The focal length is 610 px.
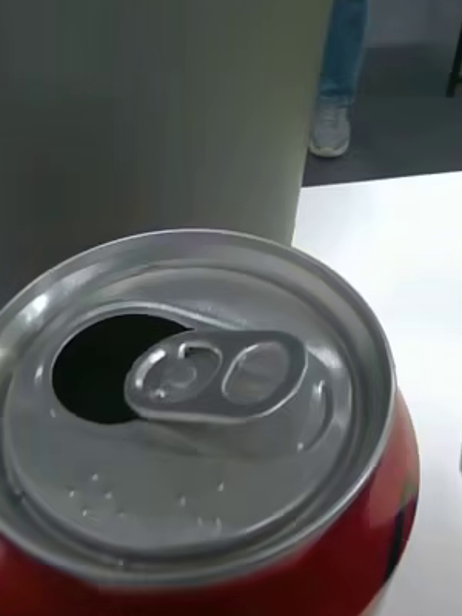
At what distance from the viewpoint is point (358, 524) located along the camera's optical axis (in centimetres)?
7.2

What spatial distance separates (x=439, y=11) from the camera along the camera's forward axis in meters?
2.481

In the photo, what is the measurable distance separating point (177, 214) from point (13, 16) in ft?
0.176

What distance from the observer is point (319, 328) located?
0.084 meters

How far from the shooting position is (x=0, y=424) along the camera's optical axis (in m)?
0.075

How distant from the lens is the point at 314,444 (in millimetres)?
72

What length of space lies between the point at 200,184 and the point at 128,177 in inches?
0.73

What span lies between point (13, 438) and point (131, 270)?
30 mm

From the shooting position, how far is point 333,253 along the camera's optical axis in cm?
28.4

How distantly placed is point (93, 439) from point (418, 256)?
0.774ft

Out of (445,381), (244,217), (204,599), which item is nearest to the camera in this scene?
(204,599)

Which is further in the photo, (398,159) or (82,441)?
(398,159)

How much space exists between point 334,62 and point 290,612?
1664mm

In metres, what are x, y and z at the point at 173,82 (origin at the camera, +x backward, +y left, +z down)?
(-0.110, 0.011, -0.042)

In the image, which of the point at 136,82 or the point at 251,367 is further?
the point at 136,82

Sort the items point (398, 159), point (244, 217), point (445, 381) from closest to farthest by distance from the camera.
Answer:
point (244, 217), point (445, 381), point (398, 159)

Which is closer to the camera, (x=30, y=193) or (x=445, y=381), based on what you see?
(x=30, y=193)

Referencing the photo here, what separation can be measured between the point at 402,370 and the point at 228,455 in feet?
0.575

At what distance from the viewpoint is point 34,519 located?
68 millimetres

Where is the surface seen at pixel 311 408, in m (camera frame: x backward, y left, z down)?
(-0.075, -0.010, 0.012)

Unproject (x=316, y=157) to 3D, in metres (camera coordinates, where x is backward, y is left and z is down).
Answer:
(-1.708, -0.246, -0.433)

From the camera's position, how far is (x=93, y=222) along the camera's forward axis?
12.4 centimetres

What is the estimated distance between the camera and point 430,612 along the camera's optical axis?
0.170m
